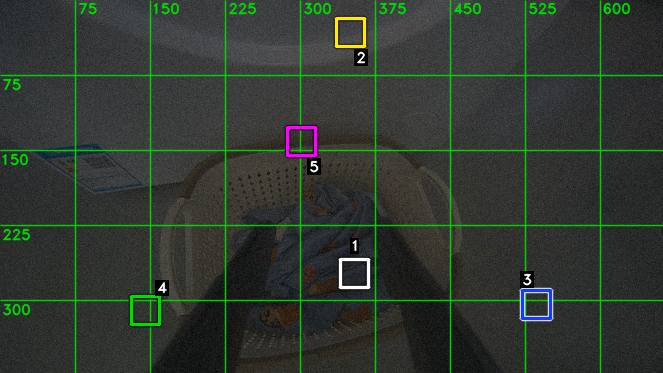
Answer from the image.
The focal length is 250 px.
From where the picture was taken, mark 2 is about 250 millimeters away.
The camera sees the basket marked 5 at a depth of 322 millimeters.
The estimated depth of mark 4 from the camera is 324 millimeters.
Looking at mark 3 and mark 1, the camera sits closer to mark 1.
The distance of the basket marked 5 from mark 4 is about 304 millimeters.
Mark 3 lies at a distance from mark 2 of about 516 millimeters.
